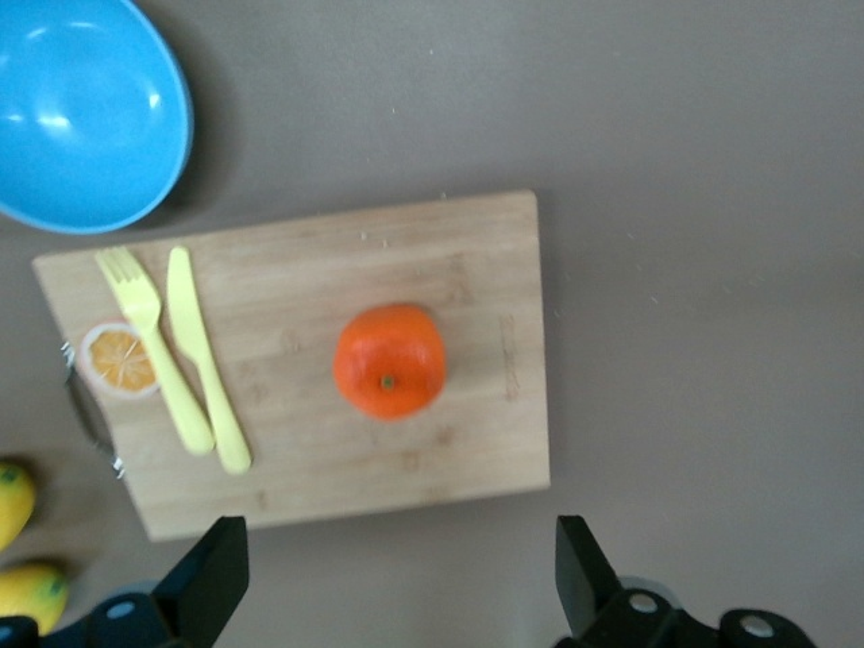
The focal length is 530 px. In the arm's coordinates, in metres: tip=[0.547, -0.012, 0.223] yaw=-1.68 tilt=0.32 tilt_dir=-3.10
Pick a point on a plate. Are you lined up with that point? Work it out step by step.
Plate: pixel (95, 95)
Where the gripper would land: (404, 310)
Gap right in the picture ≈ -0.174 m
Gap up in the picture ≈ 0.132 m
Picture right, in the arm's axes = (cos(yaw), sin(yaw)) = (cos(-1.68), sin(-1.68)) = (-0.109, -0.994)
Picture up, in the arm's axes = (-sin(yaw), cos(yaw)) = (0.994, -0.109)
Move = gap right × picture right + gap up × picture up = -0.174 × (-0.109, -0.994) + 0.132 × (0.994, -0.109) = (0.150, 0.159) m
New position = tip + move = (0.547, -0.012) + (0.150, 0.159) = (0.697, 0.147) m
Length of the move = √(0.150² + 0.159²) = 0.219 m
Lined up (within 0.02 m)? 0.219 ≥ 0.02, so no
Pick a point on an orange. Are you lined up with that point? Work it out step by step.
Orange: pixel (392, 361)
Where the gripper would land: (404, 310)
Gap right in the picture ≈ -0.008 m
Gap up in the picture ≈ -0.020 m
Picture right, in the arm's axes = (cos(yaw), sin(yaw)) = (cos(-1.68), sin(-1.68)) = (-0.109, -0.994)
Picture up, in the arm's axes = (-sin(yaw), cos(yaw)) = (0.994, -0.109)
Move = gap right × picture right + gap up × picture up = -0.008 × (-0.109, -0.994) + (-0.020) × (0.994, -0.109) = (-0.019, 0.010) m
New position = tip + move = (0.547, -0.012) + (-0.019, 0.010) = (0.528, -0.002) m
Length of the move = √((-0.019)² + 0.010²) = 0.021 m
Lined up (within 0.02 m)? 0.021 ≥ 0.02, so no
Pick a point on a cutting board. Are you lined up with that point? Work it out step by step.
Cutting board: pixel (280, 284)
Where the gripper would land: (404, 310)
Gap right in the picture ≈ -0.082 m
Gap up in the picture ≈ 0.014 m
Picture right, in the arm's axes = (cos(yaw), sin(yaw)) = (cos(-1.68), sin(-1.68)) = (-0.109, -0.994)
Picture up, in the arm's axes = (-sin(yaw), cos(yaw)) = (0.994, -0.109)
Move = gap right × picture right + gap up × picture up = -0.082 × (-0.109, -0.994) + 0.014 × (0.994, -0.109) = (0.023, 0.080) m
New position = tip + move = (0.547, -0.012) + (0.023, 0.080) = (0.570, 0.068) m
Length of the move = √(0.023² + 0.080²) = 0.083 m
Lined up (within 0.02 m)? 0.083 ≥ 0.02, so no
